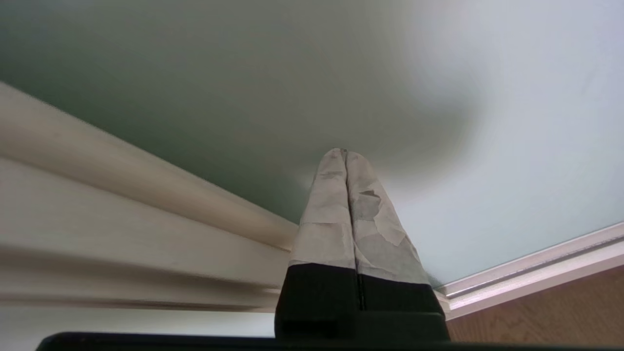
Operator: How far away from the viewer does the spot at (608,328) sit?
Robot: 20.3 inches
